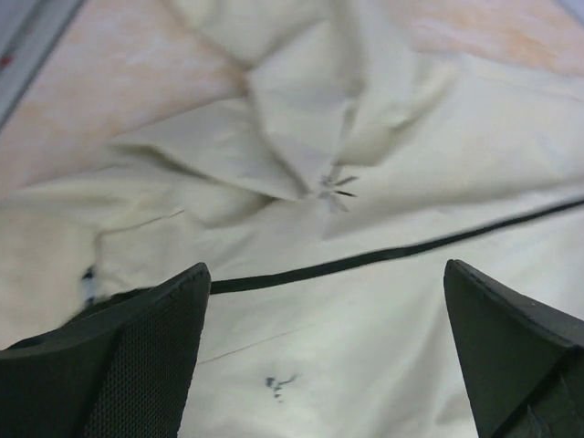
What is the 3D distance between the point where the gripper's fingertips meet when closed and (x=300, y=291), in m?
0.225

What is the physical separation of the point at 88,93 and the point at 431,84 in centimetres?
32.4

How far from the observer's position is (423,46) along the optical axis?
1.434 feet

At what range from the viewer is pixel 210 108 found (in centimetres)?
35.5

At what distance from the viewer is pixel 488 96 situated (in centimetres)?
43.7

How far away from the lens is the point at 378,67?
0.346m

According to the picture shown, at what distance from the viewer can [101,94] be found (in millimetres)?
352

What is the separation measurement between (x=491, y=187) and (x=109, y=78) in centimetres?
40.4

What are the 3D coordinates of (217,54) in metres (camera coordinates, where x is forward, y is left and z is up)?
(0.377, 0.069, 0.155)

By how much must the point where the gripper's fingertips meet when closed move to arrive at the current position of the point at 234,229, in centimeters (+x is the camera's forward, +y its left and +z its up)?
(17.3, 5.9, 1.1)

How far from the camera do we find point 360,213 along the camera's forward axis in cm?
36.7

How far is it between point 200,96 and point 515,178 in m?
0.365

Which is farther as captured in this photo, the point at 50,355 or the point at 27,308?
the point at 27,308

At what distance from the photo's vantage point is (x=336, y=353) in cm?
35.6

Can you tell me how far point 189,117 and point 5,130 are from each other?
0.465ft

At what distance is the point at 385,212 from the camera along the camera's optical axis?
375 mm

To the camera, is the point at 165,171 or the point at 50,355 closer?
the point at 50,355

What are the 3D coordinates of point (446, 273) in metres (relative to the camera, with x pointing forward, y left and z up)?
(0.145, -0.059, -0.021)

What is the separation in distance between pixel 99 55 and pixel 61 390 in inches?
13.97

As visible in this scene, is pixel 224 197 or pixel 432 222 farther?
pixel 432 222

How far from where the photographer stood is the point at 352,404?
14.54 inches

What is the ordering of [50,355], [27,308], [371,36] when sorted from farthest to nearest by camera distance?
1. [371,36]
2. [27,308]
3. [50,355]

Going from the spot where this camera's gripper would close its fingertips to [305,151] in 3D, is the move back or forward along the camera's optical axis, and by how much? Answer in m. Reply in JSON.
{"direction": "forward", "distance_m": 0.183}

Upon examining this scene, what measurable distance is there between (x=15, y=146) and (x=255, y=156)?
19.0 centimetres

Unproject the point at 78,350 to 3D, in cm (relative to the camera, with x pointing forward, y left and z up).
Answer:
(7.3, 3.7, -2.3)

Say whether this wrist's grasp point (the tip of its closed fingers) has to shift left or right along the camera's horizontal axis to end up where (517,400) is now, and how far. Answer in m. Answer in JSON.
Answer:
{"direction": "right", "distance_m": 0.038}

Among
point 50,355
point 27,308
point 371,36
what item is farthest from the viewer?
point 371,36
